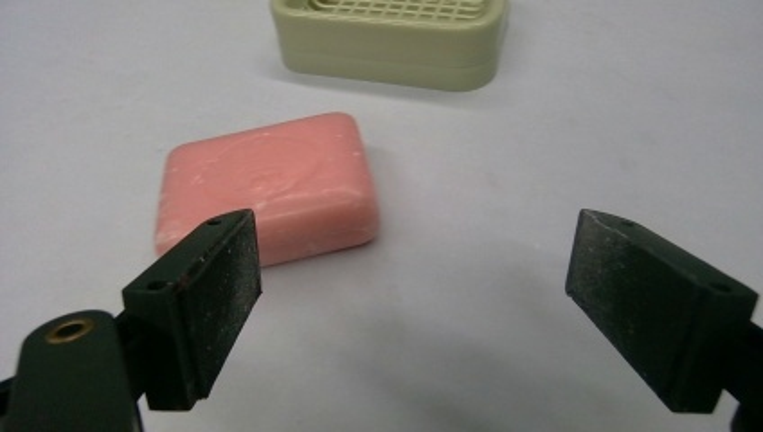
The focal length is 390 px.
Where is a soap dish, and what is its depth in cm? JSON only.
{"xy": [393, 35], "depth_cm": 18.6}
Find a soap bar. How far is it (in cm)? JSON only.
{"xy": [269, 188], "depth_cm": 13.4}
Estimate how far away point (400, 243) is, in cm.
15.0
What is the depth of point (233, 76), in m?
0.225
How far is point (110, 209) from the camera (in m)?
0.173
